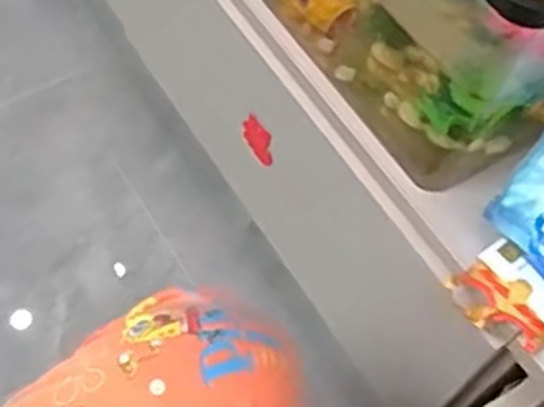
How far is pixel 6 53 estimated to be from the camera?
3.650ft

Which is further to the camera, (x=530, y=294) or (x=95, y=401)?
(x=530, y=294)

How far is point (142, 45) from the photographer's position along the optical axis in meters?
1.04

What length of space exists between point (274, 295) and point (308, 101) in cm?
33.7

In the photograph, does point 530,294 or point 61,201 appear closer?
point 530,294

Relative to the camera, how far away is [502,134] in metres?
0.66

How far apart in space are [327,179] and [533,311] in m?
0.40

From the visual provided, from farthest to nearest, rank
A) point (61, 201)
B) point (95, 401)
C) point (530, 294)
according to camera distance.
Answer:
1. point (61, 201)
2. point (530, 294)
3. point (95, 401)

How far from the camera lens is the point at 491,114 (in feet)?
2.00

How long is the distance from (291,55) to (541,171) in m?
0.23

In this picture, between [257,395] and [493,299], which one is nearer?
[257,395]

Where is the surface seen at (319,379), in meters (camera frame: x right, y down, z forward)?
(0.049, 0.187, 0.962)

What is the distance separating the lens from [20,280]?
95.4 cm

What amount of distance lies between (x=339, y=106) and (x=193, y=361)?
1.166 feet

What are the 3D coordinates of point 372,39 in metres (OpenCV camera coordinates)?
(0.080, -0.131, 0.704)

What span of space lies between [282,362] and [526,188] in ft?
0.87

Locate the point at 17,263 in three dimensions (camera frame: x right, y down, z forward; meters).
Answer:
(-0.284, 0.068, 0.962)

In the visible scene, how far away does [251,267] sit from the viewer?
101.1 cm

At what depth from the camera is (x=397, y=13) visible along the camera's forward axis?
68.0 cm

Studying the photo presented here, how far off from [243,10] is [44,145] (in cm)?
38.7

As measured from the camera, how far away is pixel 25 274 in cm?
95.8

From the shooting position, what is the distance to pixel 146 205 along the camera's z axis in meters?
1.02

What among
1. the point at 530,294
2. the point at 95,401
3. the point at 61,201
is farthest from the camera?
the point at 61,201
